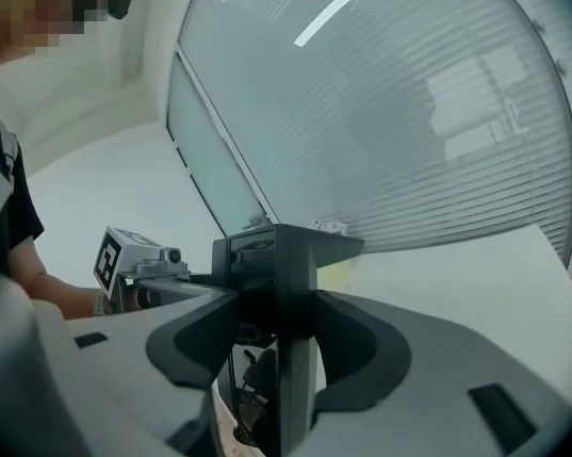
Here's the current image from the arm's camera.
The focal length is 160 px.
what is distance of pixel (189, 123) to the camera
Give it in mm.
945 mm, roughly.
What's the camera depth reading for pixel (177, 97)? Give it in mm.
Estimated at 869 mm.
What's the distance from my viewpoint to pixel (377, 159)? Give it in mm.
Pixel (377, 159) sits about 410 mm away.
Which is further off, pixel (404, 201) or pixel (409, 166)?
Pixel (404, 201), I'd say.
need distance pixel (404, 201) to pixel (409, 166)
Give it in mm.
Somewhere around 109 mm.
depth from camera for pixel (373, 149)
Give it in mm.
That's 401 mm.
If I drew a straight line from pixel (369, 154) to pixel (177, 97), how long would it be? Give it in mm.
I get 1458 mm.
How far is it from pixel (189, 123) over to pixel (377, 159)? Give it in mm.
About 1292 mm, straight-line.
